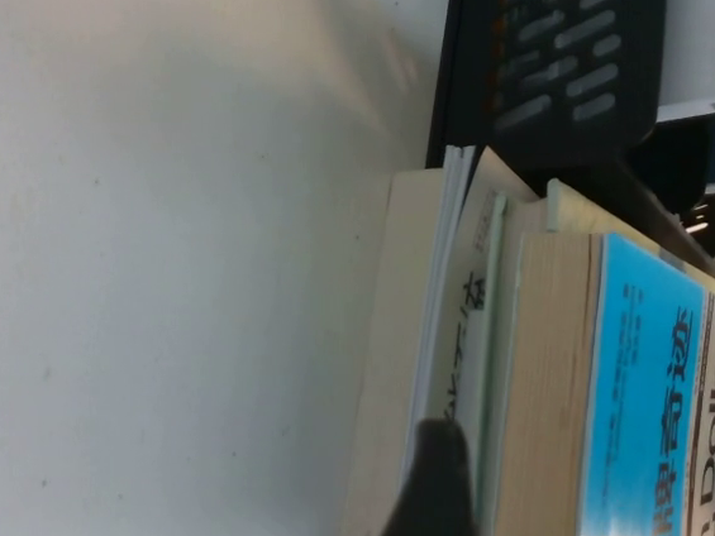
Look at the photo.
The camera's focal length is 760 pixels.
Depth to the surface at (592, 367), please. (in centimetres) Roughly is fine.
Approximately 23 cm
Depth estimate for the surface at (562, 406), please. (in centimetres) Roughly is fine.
Approximately 23 cm
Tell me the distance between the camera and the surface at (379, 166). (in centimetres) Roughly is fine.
Approximately 34 cm
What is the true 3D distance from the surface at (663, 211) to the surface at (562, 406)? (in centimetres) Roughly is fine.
Approximately 15 cm
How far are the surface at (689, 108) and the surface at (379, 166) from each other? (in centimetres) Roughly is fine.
Approximately 13 cm
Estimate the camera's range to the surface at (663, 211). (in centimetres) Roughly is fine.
Approximately 34 cm
